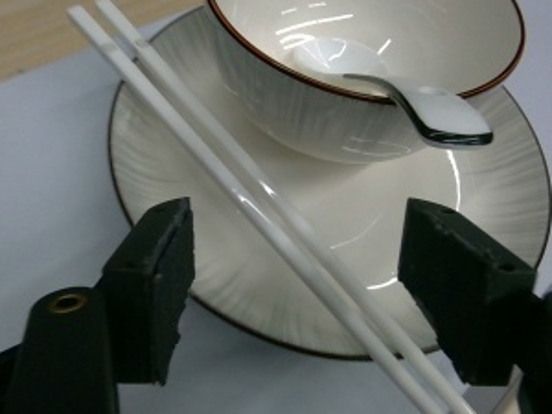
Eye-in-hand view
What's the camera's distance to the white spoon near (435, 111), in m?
0.094
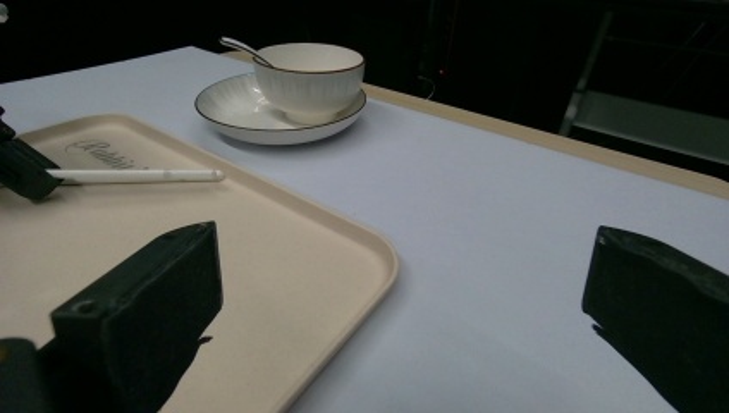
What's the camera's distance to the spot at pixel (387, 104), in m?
0.464
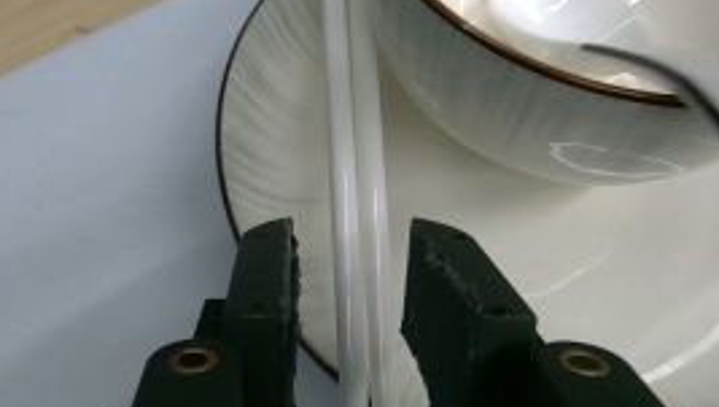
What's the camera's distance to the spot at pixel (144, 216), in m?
0.172
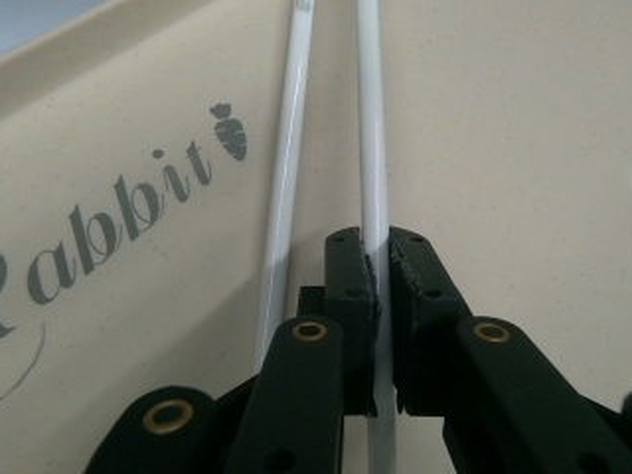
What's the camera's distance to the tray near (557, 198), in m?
0.137
